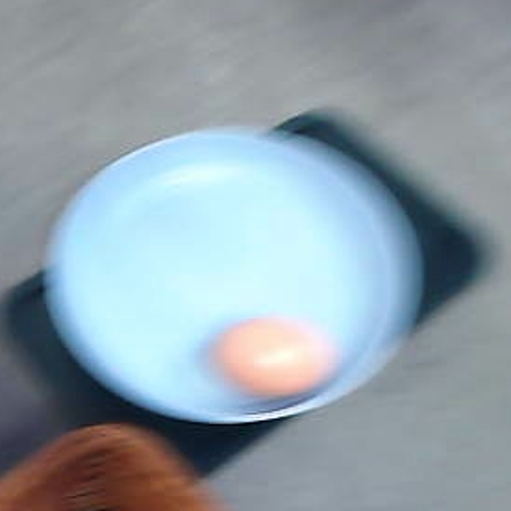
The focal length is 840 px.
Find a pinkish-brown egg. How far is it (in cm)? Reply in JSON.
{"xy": [271, 354], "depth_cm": 44.7}
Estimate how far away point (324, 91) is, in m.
0.601
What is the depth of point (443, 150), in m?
0.569
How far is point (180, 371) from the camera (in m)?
0.485
